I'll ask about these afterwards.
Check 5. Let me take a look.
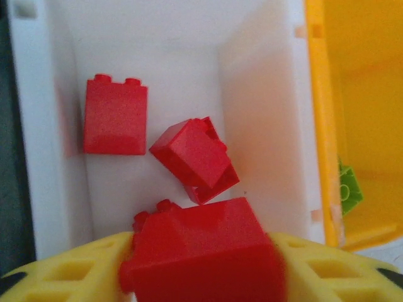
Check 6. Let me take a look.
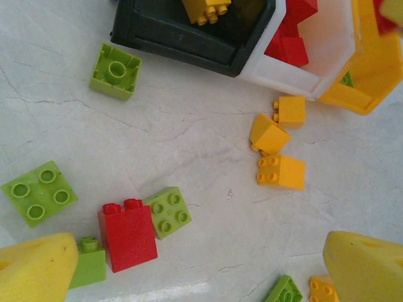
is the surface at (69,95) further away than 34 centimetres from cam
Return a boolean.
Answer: false
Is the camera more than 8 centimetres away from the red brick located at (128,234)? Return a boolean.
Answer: true
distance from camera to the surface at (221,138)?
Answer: 25.6 centimetres
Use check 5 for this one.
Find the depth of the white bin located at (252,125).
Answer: 15.3 centimetres
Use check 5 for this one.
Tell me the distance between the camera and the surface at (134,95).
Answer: 13.4 centimetres
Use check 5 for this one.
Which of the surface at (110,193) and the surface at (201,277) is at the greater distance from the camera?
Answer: the surface at (110,193)
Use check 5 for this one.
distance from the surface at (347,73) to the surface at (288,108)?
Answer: 13.9 centimetres
